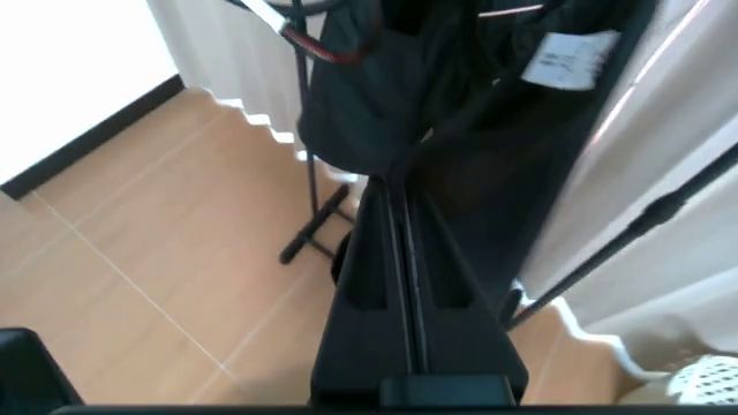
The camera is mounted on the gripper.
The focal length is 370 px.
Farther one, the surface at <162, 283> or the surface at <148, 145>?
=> surface at <148, 145>
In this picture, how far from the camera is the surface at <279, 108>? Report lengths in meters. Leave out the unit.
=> 1.51
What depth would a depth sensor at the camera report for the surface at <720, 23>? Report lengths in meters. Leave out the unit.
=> 0.56
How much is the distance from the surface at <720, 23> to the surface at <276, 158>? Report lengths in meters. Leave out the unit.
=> 1.38
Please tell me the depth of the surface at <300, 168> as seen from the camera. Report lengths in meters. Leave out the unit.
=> 1.57
